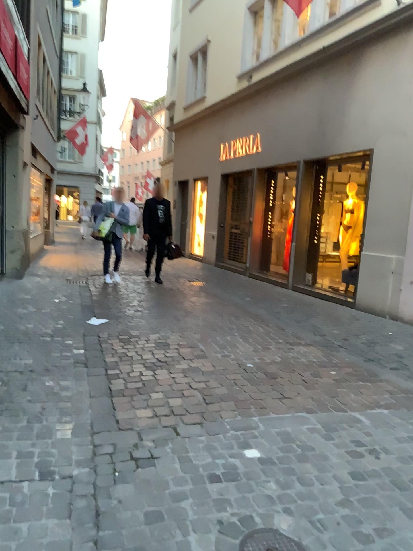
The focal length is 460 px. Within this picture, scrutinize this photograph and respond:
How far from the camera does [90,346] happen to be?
4.32m

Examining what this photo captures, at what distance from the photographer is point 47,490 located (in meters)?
2.05

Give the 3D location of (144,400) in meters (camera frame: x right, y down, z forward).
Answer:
(-0.42, 0.88, 3.10)

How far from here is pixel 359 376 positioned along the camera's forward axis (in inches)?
151

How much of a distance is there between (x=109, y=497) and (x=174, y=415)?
0.88 meters

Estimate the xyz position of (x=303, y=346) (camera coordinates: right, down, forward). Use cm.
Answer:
(99, 78, 464)

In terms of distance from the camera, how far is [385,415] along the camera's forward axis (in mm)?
3076

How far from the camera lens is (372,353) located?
456cm

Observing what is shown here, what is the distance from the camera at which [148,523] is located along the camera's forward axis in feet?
6.15

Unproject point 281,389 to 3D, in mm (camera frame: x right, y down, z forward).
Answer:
(566, 893, 3412)

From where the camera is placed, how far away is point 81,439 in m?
2.52

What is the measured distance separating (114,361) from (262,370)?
49.5 inches

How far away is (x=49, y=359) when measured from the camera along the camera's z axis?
152 inches

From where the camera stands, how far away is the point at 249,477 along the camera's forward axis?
2.23 m

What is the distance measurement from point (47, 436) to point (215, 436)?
0.93 m

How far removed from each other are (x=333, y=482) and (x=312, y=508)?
26 cm

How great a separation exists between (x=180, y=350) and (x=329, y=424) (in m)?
1.74
